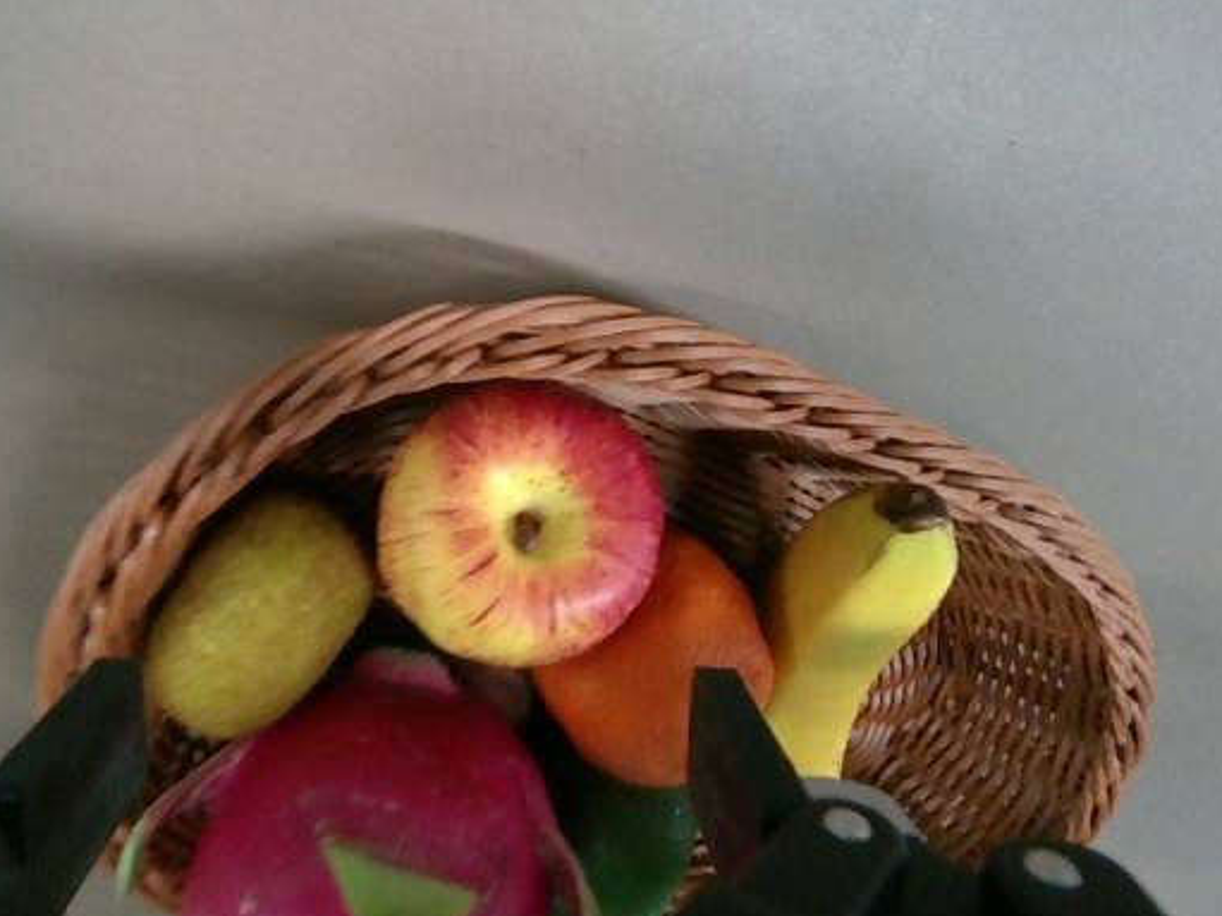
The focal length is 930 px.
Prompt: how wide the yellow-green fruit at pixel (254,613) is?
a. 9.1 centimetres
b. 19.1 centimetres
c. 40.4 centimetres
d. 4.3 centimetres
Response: d

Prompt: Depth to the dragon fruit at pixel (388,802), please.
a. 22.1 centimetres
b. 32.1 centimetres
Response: a

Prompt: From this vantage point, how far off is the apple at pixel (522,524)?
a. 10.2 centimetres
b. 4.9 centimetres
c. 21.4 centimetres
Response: c

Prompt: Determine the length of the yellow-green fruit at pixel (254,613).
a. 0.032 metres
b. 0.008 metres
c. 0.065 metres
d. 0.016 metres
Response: c

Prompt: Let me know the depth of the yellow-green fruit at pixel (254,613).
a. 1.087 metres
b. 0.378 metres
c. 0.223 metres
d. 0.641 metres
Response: c

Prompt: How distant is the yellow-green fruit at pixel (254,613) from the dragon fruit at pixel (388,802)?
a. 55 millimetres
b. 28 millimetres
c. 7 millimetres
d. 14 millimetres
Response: a

